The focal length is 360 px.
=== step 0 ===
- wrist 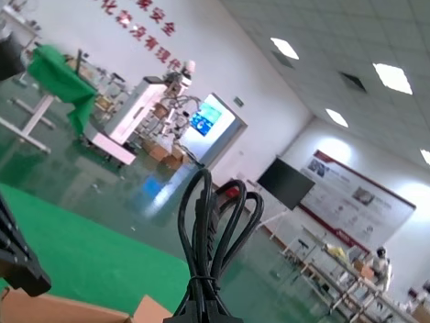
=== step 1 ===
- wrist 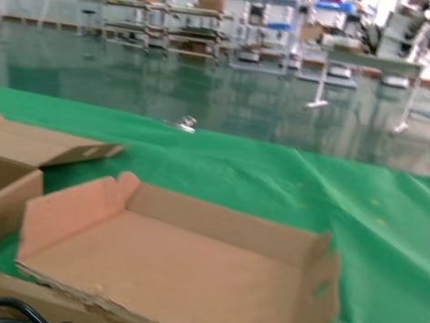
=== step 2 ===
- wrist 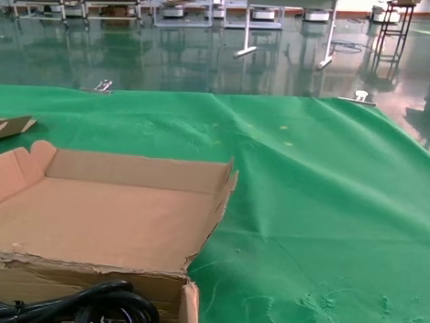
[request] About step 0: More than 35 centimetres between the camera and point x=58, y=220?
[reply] yes
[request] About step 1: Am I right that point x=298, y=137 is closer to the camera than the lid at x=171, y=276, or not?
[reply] no
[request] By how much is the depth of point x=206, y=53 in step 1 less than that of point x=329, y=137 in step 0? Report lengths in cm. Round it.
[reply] 276 centimetres
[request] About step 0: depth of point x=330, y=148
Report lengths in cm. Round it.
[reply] 777 centimetres
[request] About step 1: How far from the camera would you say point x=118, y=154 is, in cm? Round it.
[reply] 57 centimetres
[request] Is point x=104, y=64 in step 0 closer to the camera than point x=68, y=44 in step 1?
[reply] no
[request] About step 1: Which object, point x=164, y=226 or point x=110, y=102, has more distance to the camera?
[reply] point x=110, y=102
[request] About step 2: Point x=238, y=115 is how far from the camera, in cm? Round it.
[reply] 64 centimetres
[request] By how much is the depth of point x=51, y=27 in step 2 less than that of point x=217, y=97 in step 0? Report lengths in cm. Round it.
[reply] 287 centimetres
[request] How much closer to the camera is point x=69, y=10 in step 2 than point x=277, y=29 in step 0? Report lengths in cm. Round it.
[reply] 157 centimetres
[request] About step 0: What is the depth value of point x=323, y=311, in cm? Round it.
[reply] 478 centimetres
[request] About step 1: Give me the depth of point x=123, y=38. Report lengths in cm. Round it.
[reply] 566 centimetres
